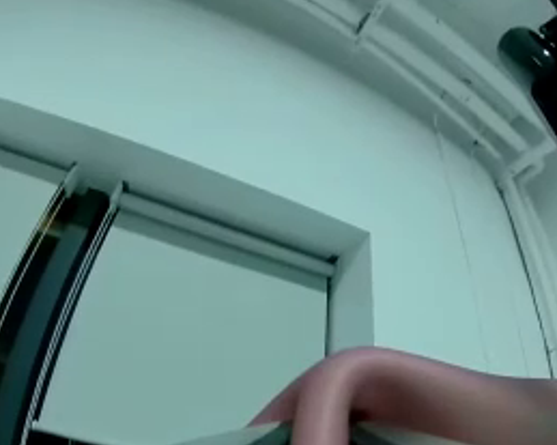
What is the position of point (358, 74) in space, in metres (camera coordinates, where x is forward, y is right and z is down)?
(1.646, 0.408, -0.797)

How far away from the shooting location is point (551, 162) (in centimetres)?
171.6

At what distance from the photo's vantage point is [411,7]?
124.7 cm

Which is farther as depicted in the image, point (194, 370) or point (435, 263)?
point (435, 263)

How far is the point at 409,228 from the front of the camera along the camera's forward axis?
1063 millimetres

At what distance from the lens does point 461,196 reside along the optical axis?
1412 mm

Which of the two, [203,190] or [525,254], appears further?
[525,254]

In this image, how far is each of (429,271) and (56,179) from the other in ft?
3.71

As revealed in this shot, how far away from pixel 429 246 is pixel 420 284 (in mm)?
195

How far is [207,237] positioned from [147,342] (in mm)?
344

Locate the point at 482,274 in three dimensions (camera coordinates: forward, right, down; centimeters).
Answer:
(115.3, 82.5, 19.3)

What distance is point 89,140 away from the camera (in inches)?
30.05

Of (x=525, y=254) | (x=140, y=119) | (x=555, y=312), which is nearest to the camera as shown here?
(x=140, y=119)

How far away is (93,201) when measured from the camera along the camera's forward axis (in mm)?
878

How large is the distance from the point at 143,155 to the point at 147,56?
419 millimetres

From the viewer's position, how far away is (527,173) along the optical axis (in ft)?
5.76

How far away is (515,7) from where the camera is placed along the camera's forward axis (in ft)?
5.67

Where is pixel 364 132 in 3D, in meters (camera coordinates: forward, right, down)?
(1.296, 0.346, -0.376)

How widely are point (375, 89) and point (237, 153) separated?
1.10m

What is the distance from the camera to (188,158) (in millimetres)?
807

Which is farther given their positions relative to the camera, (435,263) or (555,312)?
(555,312)

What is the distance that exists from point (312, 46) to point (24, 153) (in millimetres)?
1370

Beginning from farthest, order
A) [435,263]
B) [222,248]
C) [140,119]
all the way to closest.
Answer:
[435,263] > [222,248] > [140,119]
